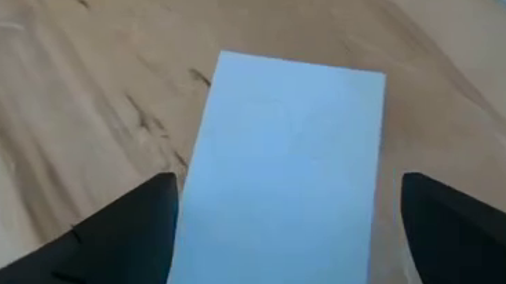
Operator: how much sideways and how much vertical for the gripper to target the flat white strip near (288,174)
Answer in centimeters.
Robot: Left: 0.3 cm / up: 0.5 cm.
